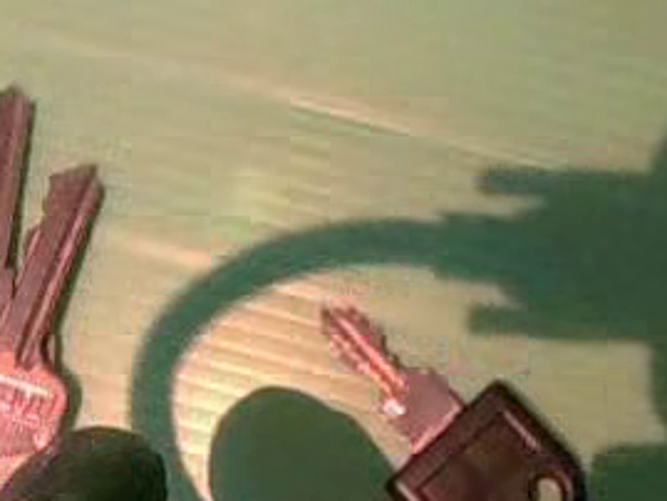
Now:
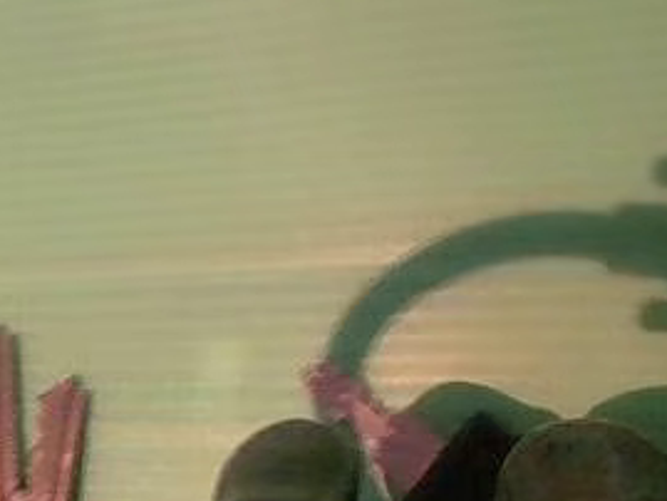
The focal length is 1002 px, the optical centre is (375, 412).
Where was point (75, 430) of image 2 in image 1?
[82, 222]
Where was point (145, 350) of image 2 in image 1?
[175, 158]
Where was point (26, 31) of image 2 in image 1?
out of view
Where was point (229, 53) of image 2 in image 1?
out of view
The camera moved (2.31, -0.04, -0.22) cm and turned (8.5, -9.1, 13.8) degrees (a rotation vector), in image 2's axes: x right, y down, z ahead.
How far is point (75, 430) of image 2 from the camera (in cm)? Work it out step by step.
Same point in image 1: (82, 222)
Lens distortion: small
Corrected for the turn = (82, 222) rotated by (-8.5, 9.1, -13.8) degrees = (232, 429)
Parallax in x = 232 - 75 = 157 px
Pixels from centre = 232 - 375 = -143 px
Depth = (focal length × move right - pixels from centre × move ahead) / parallax = (1002 × 2.31 - (-143) × (-0.22)) / 157 = (2314.62 - 31.46) / 157 = 2283.16 / 157 = 14.5 cm
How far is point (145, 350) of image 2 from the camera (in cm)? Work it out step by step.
Same point in image 1: (175, 158)
Lens distortion: small
Corrected for the turn = (175, 158) rotated by (-8.5, 9.1, -13.8) degrees = (304, 348)
Parallax in x = 304 - 145 = 159 px
Pixels from centre = 304 - 375 = -71 px
Depth = (focal length × move right - pixels from centre × move ahead) / parallax = (1002 × 2.31 - (-71) × (-0.22)) / 159 = (2314.62 - 15.62) / 159 = 2299 / 159 = 14.5 cm
